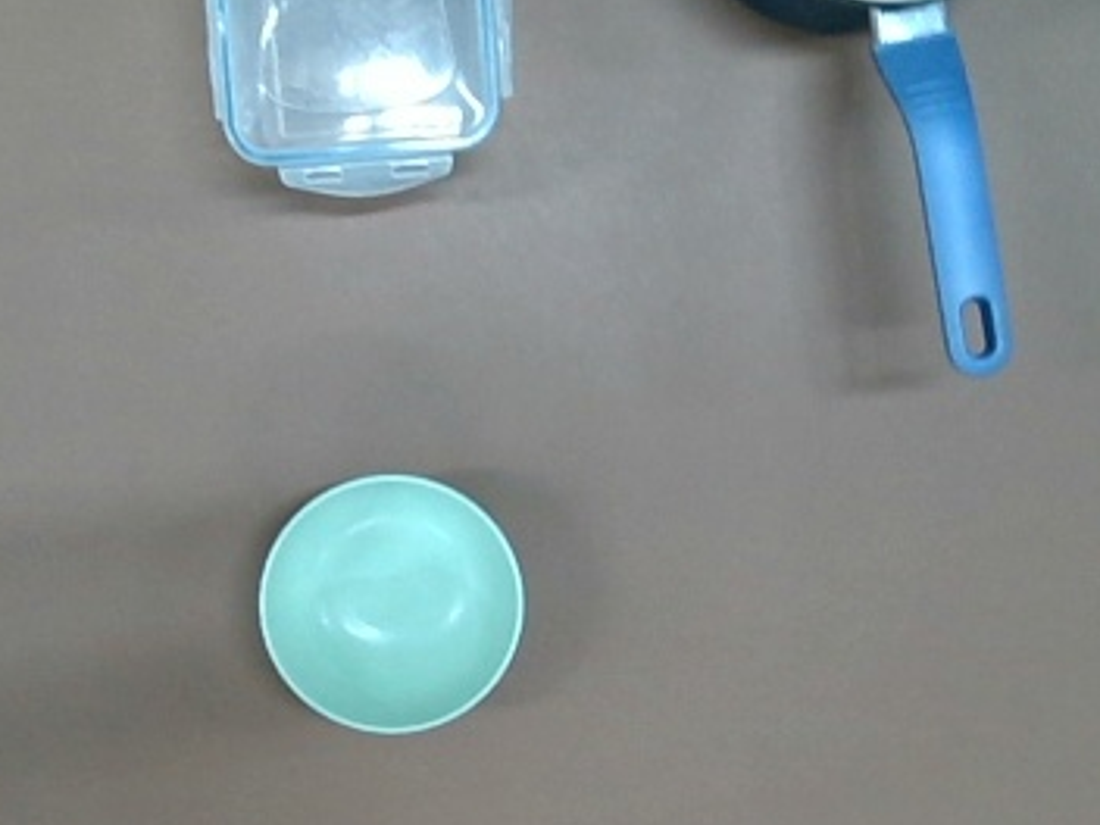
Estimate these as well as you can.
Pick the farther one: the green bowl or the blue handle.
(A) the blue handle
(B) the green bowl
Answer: (B)
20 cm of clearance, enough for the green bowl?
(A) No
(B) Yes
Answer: (B)
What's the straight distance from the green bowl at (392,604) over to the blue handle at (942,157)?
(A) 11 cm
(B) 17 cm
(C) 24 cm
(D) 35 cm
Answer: (D)
